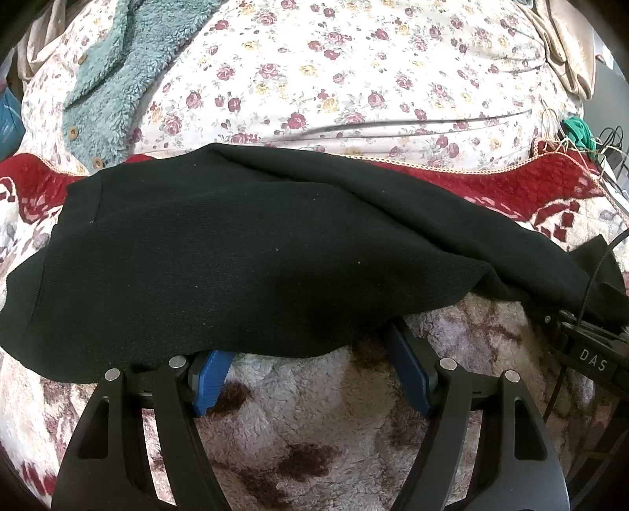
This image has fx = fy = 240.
> Say which is nearer to the lens: pixel (x=306, y=147) or pixel (x=193, y=295). Use a full sentence.
The nearer to the camera, of pixel (x=306, y=147) and pixel (x=193, y=295), is pixel (x=193, y=295).
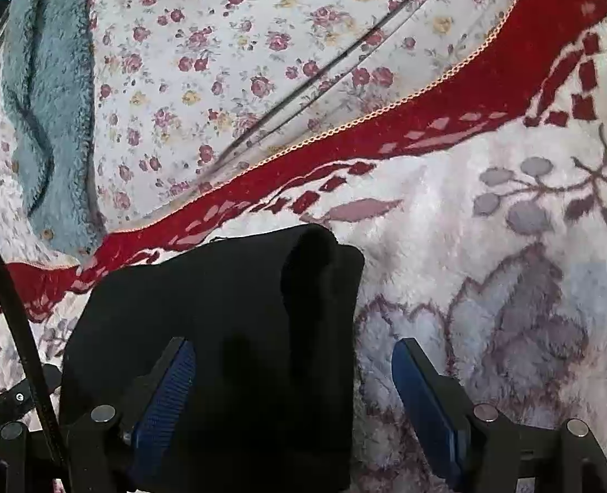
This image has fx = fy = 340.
> Say which is nearer to the lens: pixel (x=575, y=345) or pixel (x=305, y=187). Use a full sentence.
The nearer to the camera, of pixel (x=575, y=345) and pixel (x=305, y=187), is pixel (x=575, y=345).
